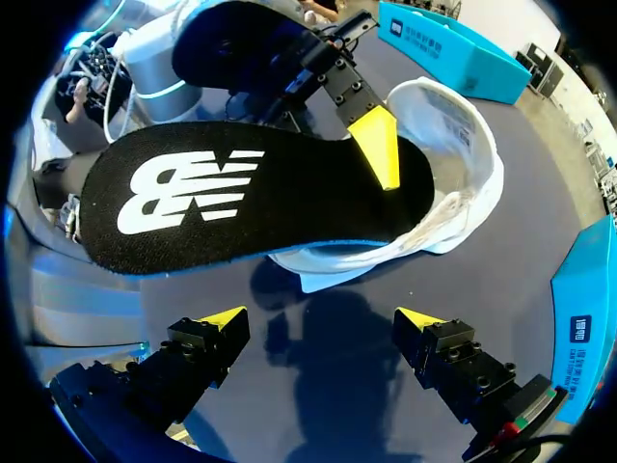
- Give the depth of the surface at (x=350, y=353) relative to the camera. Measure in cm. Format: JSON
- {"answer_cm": 18.0}
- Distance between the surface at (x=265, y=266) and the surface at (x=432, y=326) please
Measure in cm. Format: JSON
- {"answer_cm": 17.6}
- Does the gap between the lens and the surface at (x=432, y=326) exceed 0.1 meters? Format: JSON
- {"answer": false}
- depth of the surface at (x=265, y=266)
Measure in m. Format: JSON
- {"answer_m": 0.210}
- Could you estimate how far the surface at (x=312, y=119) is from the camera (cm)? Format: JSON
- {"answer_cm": 26.5}
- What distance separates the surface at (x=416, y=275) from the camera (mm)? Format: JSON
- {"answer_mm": 197}
